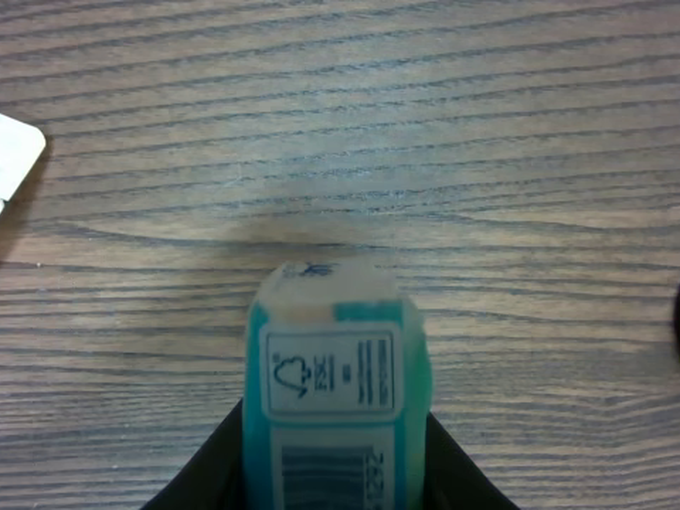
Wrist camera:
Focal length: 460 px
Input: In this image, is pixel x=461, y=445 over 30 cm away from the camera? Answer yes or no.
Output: No
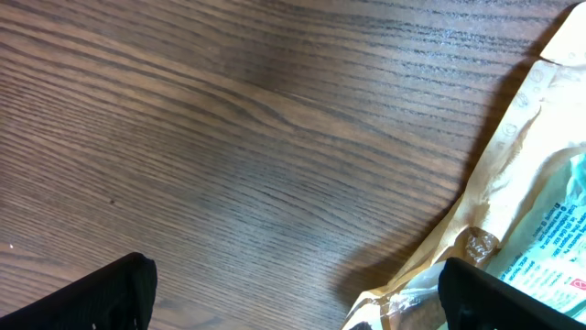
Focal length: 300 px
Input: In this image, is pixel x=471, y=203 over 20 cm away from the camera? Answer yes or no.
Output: No
